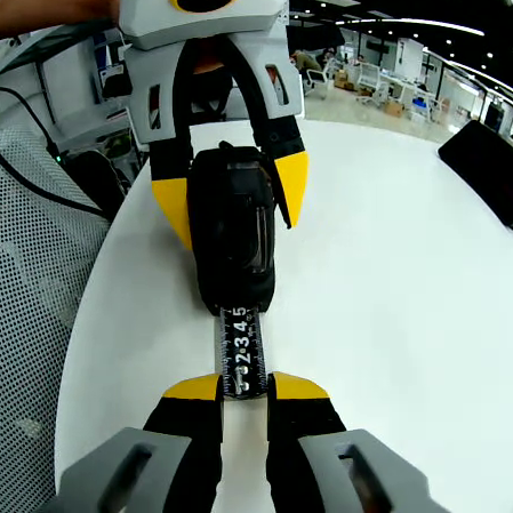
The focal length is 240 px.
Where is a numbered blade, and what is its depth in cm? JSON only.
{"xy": [241, 347], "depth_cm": 12.7}
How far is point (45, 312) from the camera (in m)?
0.147
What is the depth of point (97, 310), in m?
0.160
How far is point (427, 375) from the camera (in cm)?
11.6
